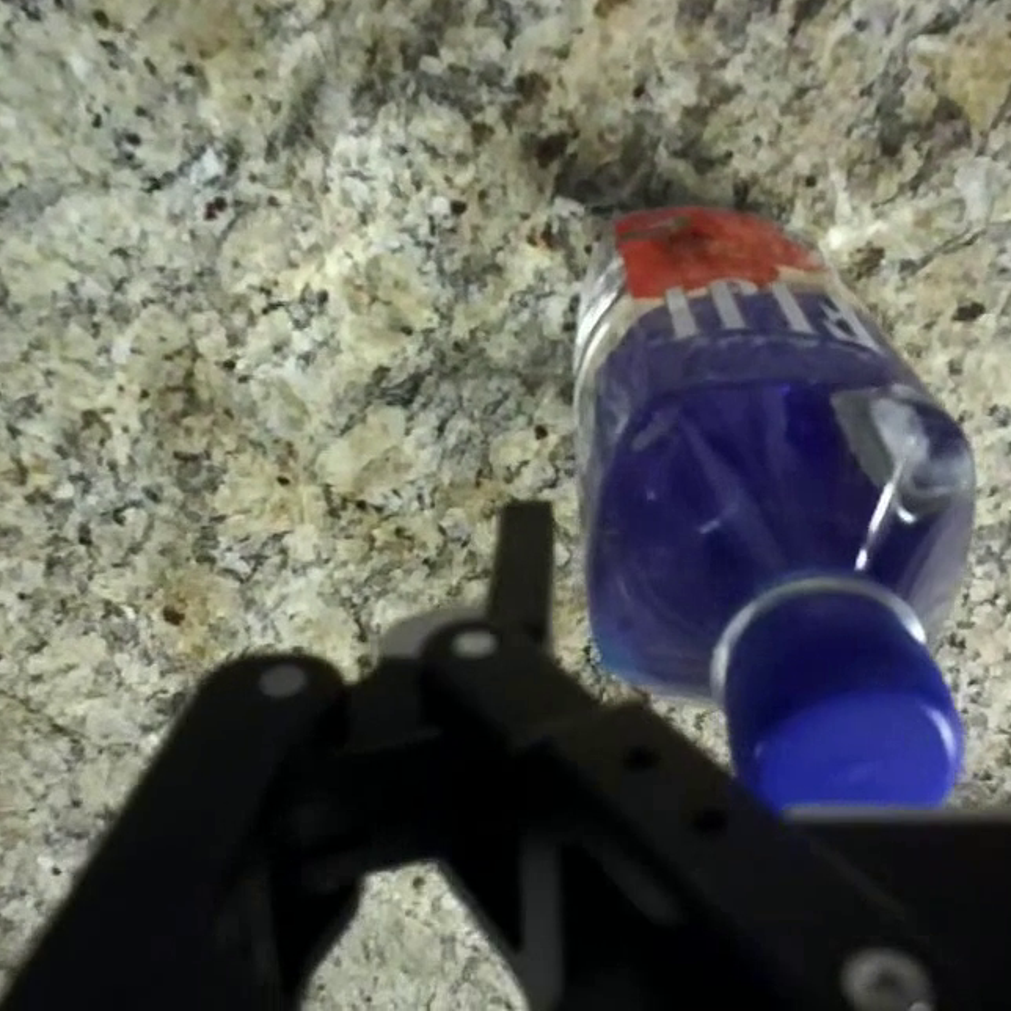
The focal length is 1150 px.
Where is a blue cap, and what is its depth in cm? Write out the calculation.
Position in the image: (835, 699)
Edges: (721, 694), (948, 692)
Span in the image = sqrt((948 - 721)^2 + (694 - 692)^2) = 227 px
True span ≈ 3.1 cm
Distance = focal length * true span / span in the image = 1150 * 3.1 / 227 = 15.7 cm
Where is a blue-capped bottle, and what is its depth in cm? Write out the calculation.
Position in the image: (766, 440)
Edges: (583, 507), (972, 507)
Span in the image = 972 - 583 = 389 px
True span ≈ 6.3 cm
Distance = focal length * true span / span in the image = 1150 * 6.3 / 389 = 18.6 cm
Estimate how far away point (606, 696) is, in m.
0.358
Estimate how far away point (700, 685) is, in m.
0.185
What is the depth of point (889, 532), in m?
0.172
